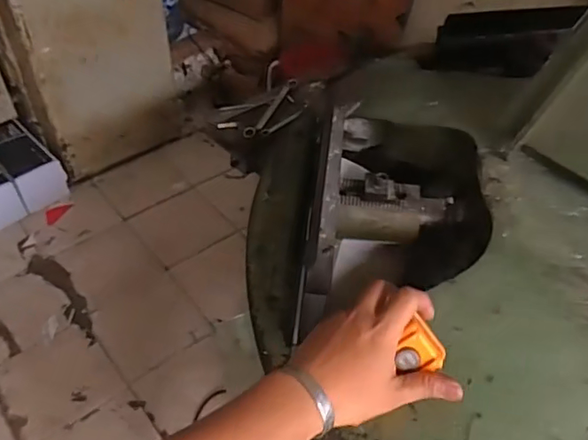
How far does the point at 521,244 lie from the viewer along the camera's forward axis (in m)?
0.615

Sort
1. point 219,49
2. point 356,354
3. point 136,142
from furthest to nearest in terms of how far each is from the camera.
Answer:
1. point 219,49
2. point 136,142
3. point 356,354

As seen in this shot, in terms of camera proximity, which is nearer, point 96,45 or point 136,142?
point 96,45

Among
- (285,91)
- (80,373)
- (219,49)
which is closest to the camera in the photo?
(285,91)

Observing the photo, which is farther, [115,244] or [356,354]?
[115,244]

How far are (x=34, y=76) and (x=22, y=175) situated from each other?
327 mm

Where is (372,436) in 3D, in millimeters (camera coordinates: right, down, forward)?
(76, 211, 535)

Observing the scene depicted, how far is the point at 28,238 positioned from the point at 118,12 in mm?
738

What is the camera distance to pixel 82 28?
1.560 meters

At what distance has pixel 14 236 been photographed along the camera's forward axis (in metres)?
1.707

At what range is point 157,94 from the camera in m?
1.836

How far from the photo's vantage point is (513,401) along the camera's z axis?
521 millimetres

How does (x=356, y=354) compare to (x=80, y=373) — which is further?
(x=80, y=373)

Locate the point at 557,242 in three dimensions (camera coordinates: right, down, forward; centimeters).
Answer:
(29.4, 2.5, 61.5)

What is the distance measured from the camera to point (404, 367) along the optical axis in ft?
1.578

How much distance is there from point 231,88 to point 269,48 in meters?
0.200

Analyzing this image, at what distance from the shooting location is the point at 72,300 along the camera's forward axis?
1.615 m

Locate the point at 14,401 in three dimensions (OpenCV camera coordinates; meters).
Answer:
(-0.718, 0.466, 1.415)

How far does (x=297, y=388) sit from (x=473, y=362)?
0.204 meters

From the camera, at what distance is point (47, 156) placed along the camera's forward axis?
175.2cm

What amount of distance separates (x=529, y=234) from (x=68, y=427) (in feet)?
4.029

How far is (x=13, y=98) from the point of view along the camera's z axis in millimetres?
1717

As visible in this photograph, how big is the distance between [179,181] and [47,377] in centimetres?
75.1
